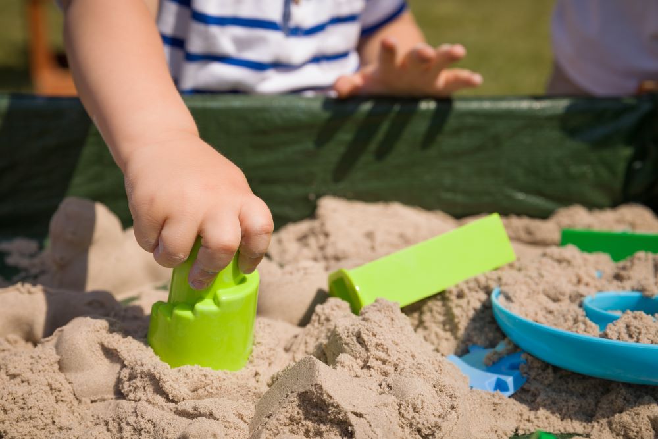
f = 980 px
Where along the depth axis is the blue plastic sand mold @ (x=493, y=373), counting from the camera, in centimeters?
About 57.5 centimeters from the camera.

